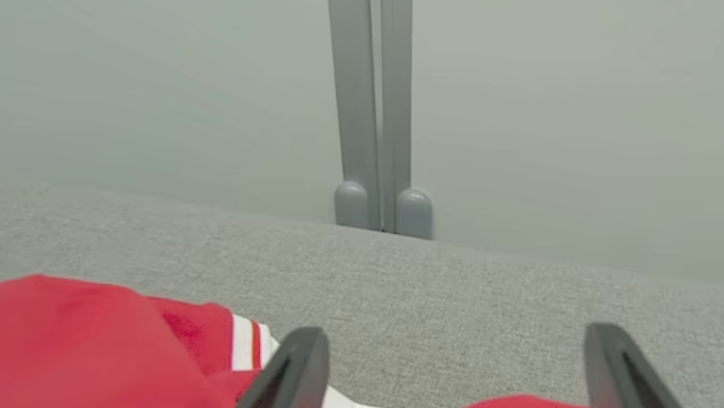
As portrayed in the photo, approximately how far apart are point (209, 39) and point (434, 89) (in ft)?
0.766

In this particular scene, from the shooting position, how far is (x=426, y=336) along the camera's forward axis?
0.304 metres

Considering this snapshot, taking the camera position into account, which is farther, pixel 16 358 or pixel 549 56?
pixel 549 56

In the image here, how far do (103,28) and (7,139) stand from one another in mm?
234

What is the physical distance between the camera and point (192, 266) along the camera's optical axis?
0.361 metres

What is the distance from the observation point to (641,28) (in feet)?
1.799

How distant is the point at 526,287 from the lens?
1.139ft

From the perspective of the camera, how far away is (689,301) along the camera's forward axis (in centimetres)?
33.4

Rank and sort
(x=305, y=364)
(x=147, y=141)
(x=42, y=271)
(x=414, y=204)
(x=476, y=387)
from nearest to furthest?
(x=305, y=364), (x=476, y=387), (x=42, y=271), (x=414, y=204), (x=147, y=141)

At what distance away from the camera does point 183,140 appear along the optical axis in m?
0.763

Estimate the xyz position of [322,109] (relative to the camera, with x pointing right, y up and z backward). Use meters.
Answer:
(-0.040, 0.095, -0.688)

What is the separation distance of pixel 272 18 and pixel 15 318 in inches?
19.25

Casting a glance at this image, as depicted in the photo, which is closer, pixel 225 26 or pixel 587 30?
pixel 587 30

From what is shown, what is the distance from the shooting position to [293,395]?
0.090m

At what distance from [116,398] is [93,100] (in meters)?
0.667

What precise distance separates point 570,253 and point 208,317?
0.504m

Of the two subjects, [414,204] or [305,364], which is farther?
[414,204]

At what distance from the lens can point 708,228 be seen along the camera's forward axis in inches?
23.90

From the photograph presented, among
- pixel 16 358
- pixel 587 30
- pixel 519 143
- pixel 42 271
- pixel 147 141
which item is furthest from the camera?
pixel 147 141

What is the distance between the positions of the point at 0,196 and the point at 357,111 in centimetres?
34.1

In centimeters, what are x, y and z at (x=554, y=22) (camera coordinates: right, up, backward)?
(16.8, 15.7, -57.1)

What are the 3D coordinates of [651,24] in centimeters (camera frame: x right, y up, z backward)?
(24.4, 15.2, -54.3)

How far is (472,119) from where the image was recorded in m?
0.640
